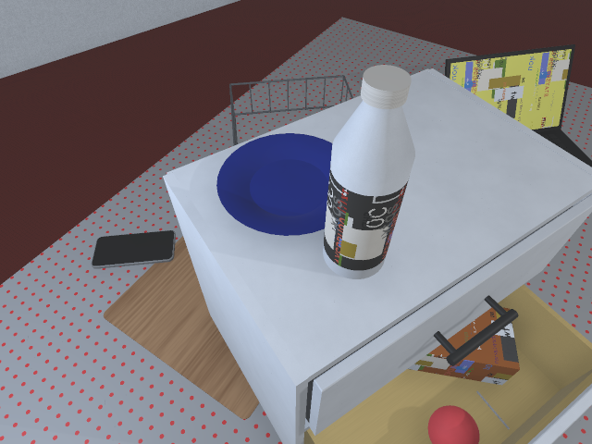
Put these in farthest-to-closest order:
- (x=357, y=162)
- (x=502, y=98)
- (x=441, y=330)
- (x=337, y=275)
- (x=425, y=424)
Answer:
(x=502, y=98)
(x=425, y=424)
(x=441, y=330)
(x=337, y=275)
(x=357, y=162)

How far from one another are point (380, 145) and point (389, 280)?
0.156 meters

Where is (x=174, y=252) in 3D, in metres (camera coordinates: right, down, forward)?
(-0.241, 0.061, 0.819)

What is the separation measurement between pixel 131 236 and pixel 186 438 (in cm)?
40.7

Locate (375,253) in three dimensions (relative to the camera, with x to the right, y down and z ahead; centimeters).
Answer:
(6.8, 2.8, 35.7)

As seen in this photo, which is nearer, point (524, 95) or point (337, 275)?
point (337, 275)

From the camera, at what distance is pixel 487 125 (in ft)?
1.750

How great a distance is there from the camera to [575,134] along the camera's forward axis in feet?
3.484

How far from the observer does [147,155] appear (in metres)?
2.233

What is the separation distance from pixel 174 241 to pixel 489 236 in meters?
0.603

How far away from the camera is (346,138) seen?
0.286 m

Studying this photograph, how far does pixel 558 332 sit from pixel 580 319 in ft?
0.618

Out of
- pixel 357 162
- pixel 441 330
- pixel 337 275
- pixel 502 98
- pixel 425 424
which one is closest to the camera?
pixel 357 162

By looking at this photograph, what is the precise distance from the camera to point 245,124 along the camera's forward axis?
3.563ft

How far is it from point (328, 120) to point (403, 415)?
17.46 inches

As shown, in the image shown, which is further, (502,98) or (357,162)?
(502,98)

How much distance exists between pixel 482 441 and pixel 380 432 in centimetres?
14.5

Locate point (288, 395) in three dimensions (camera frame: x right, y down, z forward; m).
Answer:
(-0.007, 0.157, 0.374)

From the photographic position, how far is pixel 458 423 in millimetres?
547

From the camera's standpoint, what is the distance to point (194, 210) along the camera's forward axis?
439 mm

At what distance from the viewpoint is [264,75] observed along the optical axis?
274.4 centimetres

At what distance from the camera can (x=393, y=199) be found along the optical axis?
0.307 m

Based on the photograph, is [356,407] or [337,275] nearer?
[337,275]
